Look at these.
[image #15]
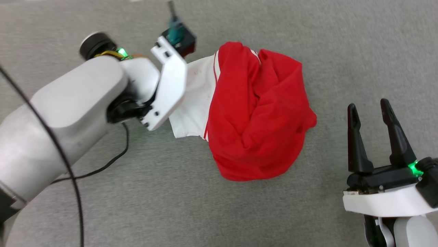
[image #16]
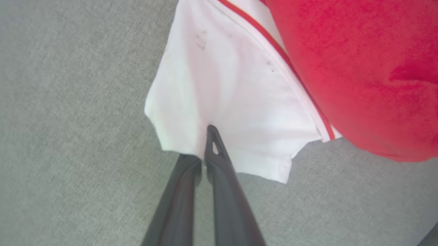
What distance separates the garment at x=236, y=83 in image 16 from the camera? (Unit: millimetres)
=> 126 millimetres.
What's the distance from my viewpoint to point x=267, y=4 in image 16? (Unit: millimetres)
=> The depth is 109 millimetres.
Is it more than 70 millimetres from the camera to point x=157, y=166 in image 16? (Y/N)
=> Y
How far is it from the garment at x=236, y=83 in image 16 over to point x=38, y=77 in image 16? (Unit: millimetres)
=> It's about 167 millimetres.
